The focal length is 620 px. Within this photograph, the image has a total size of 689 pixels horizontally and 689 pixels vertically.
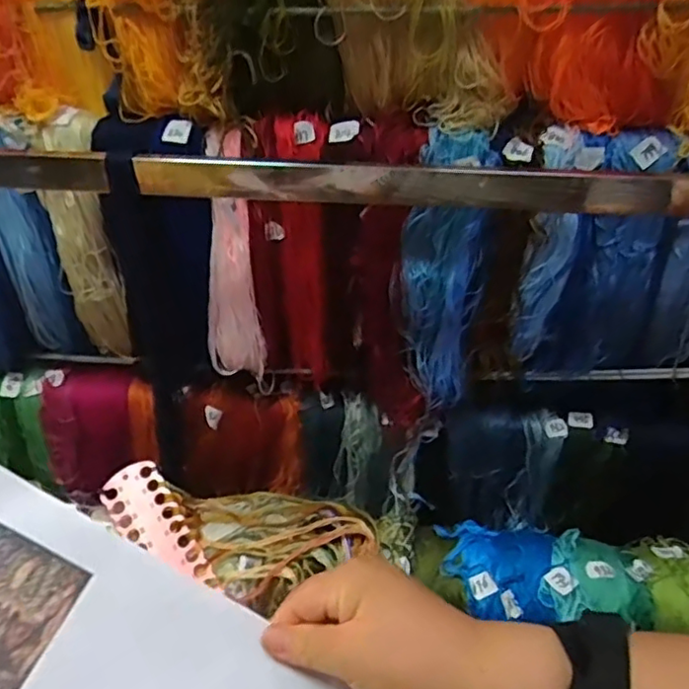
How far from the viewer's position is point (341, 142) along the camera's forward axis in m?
0.556

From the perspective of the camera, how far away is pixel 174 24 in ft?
1.770

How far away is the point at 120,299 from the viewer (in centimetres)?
66.4

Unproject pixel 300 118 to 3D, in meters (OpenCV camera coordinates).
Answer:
(-0.040, -0.205, 0.562)

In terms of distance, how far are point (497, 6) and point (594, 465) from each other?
1.526 feet

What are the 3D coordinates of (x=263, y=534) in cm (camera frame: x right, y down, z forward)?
(-7.6, 17.7, 57.7)

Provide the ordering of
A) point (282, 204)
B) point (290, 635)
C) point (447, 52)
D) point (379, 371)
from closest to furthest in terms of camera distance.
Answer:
1. point (290, 635)
2. point (447, 52)
3. point (282, 204)
4. point (379, 371)

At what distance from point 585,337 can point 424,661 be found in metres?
0.370

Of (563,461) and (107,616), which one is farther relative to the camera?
(563,461)

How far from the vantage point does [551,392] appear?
65.2 centimetres

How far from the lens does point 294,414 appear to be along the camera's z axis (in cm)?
69.8

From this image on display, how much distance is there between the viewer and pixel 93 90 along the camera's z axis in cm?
59.5

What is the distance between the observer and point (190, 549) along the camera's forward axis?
571 mm

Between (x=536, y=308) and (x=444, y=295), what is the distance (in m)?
0.090

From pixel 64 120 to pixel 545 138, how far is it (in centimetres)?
44.0

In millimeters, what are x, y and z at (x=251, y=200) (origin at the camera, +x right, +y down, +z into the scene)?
(-87, -133, 575)

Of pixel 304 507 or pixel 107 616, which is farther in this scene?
pixel 304 507

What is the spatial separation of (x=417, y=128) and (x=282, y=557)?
1.317 feet

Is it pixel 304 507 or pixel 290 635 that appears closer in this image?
pixel 290 635

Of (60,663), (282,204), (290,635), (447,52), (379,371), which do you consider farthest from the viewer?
(379,371)

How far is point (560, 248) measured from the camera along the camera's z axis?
0.561m

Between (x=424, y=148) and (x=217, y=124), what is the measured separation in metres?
0.187

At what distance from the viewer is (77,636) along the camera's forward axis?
1.044 ft
